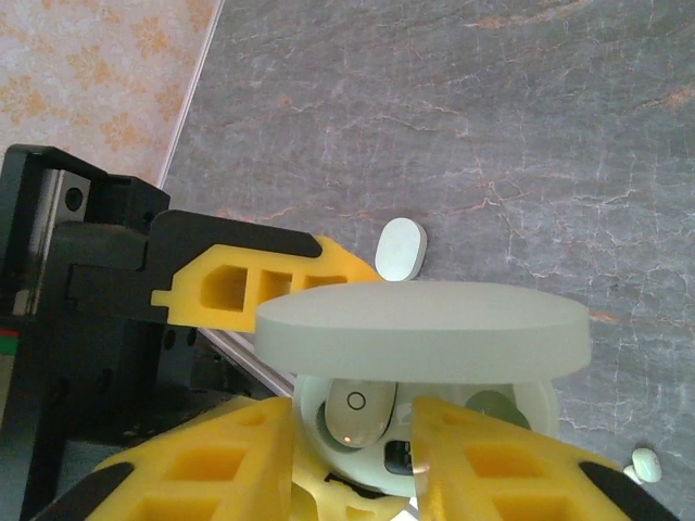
Operator: Could you check which is nearer to the camera, the spot at pixel (x=454, y=279) or the open case near (x=422, y=331)?
[1] the spot at pixel (x=454, y=279)
[2] the open case near (x=422, y=331)
Robot: 2
Operator: Which of these is closer to the viewer: the spot at pixel (x=439, y=62) or the spot at pixel (x=11, y=245)?
[1] the spot at pixel (x=11, y=245)
[2] the spot at pixel (x=439, y=62)
Robot: 1
Operator: What's the range from the camera to the spot at pixel (x=667, y=190)?
[1] 16 centimetres
[2] 30 centimetres
Robot: 2
Operator: Tell me how far into the scene the spot at pixel (x=674, y=440) sits, measured from the camera.
[1] 17 centimetres
[2] 50 centimetres
[3] 29 centimetres
[4] 86 centimetres
Robot: 3
Operator: 3.9 centimetres: is the spot at pixel (x=25, y=383) farther than that from the camera?
[1] No
[2] Yes
Robot: 2
